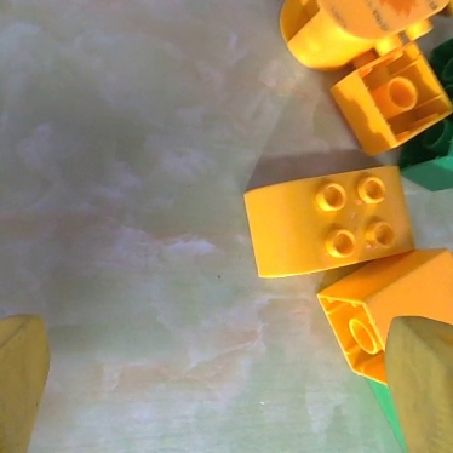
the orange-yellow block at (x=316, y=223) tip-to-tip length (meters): 0.058
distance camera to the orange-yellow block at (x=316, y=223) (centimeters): 16.2
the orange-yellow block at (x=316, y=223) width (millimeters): 31
